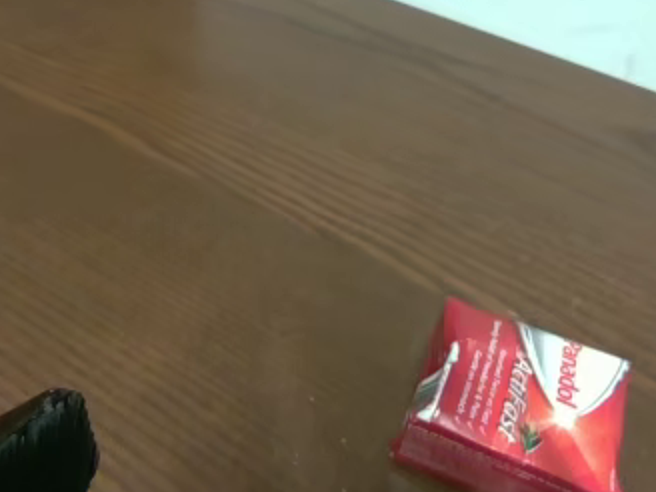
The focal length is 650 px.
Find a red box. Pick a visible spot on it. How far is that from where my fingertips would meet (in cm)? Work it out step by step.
Where the fingertips would meet: at (379, 420), depth ≈ 9.5 cm
Red box: at (515, 419), depth ≈ 24.8 cm
Ahead = object depth - fingertip depth = 24.8 - 9.5 = 15.3 cm
Right of the fingertips ≈ 5.0 cm
Down from the fingertips ≈ 5.3 cm
Distance = sqrt(ahead^2 + right^2 + down^2) = sqrt(15.3^2 + 5.0^2 + 5.3^2) = 16.9 cm
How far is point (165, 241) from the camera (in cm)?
34.2
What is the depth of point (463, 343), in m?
0.270
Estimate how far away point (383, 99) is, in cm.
49.4
